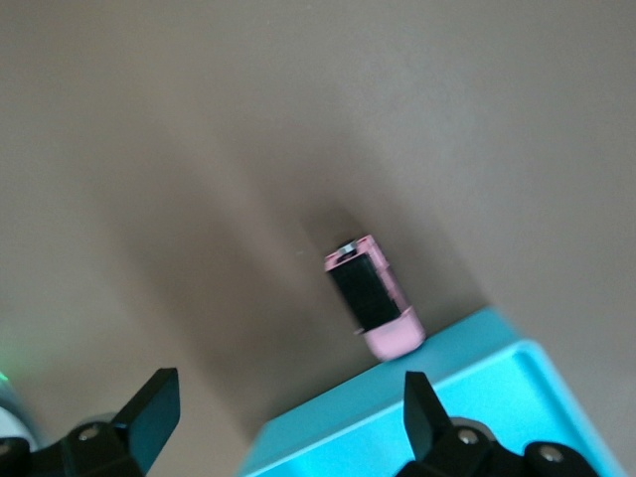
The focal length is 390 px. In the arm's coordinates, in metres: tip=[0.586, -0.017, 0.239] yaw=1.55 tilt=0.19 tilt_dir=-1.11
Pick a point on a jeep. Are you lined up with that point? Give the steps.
Jeep: at (373, 298)
Spot straight below the gripper: (342, 261)
Gap right in the image ≈ 0.030 m
Gap up in the image ≈ -0.034 m
Image right, in the arm's axes = (cos(yaw), sin(yaw)) = (cos(1.55), sin(1.55)) = (0.021, 1.000)
Image up, in the arm's axes = (-sin(yaw), cos(yaw)) = (-1.000, 0.021)
Move = gap right × image right + gap up × image up = 0.030 × (0.021, 1.000) + (-0.034) × (-1.000, 0.021) = (0.035, 0.029) m
New position = tip + move = (0.586, -0.017) + (0.035, 0.029) = (0.621, 0.012) m
Distance to move = √(0.035² + 0.029²) = 0.045 m
Lined up (within 0.02 m)? 0.045 ≥ 0.02, so no
